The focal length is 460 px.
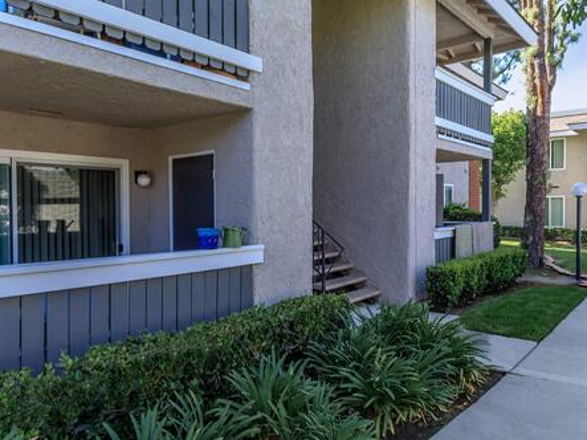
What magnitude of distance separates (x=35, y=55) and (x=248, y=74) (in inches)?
97.3

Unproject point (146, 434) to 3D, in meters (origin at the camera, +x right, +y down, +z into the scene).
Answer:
(-1.02, 1.48, 3.22)

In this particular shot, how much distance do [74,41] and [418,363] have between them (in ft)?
14.8

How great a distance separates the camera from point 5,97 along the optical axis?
5022mm

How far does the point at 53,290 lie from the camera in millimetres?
3997

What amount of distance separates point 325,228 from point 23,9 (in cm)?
693

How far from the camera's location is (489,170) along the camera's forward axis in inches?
472

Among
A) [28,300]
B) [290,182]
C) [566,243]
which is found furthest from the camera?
[566,243]

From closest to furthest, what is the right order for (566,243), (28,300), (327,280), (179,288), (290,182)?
(28,300), (179,288), (290,182), (327,280), (566,243)

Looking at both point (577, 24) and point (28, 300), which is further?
point (577, 24)

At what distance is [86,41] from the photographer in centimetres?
414

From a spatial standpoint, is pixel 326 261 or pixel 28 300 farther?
pixel 326 261

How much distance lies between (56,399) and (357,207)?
6.89 metres

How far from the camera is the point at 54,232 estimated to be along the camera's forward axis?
648 centimetres

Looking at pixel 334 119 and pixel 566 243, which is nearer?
pixel 334 119

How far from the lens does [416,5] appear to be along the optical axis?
8.76m

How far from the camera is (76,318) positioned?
13.7 feet

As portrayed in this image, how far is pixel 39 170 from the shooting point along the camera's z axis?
20.6 ft

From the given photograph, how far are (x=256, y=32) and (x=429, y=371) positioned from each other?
14.7ft

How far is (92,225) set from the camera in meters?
6.92

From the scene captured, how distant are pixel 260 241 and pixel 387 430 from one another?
8.58 ft

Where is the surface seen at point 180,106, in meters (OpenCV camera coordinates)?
(-1.34, -1.35, 5.59)

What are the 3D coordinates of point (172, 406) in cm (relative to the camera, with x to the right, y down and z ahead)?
(-99, 153, 382)
